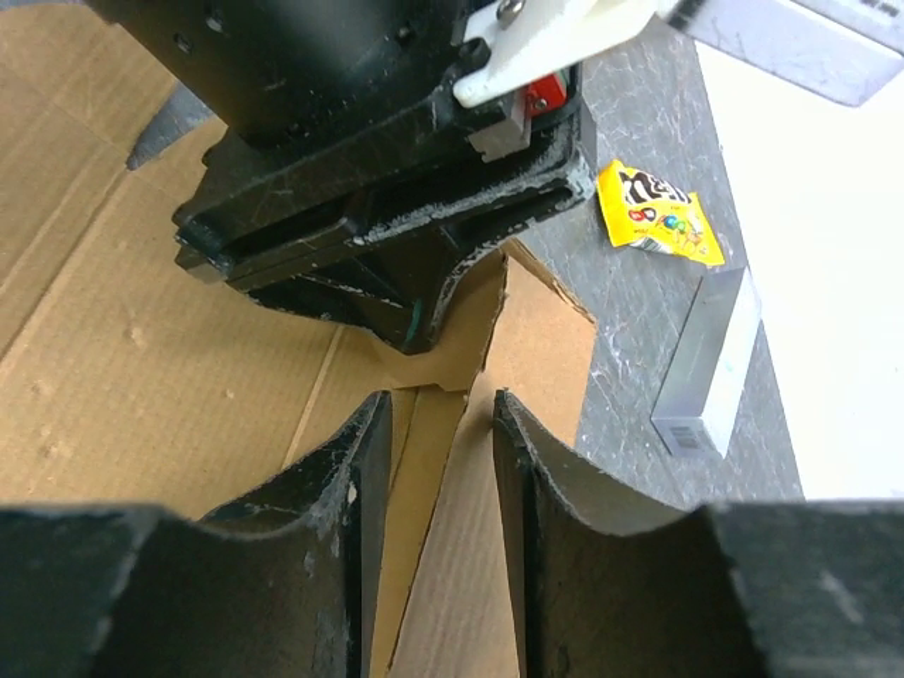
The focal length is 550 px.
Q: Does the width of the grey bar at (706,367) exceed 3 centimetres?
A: Yes.
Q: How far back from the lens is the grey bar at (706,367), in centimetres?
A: 39.6 centimetres.
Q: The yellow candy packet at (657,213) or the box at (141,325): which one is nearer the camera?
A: The box.
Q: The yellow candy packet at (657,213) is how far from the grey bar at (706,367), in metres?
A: 0.118 metres.
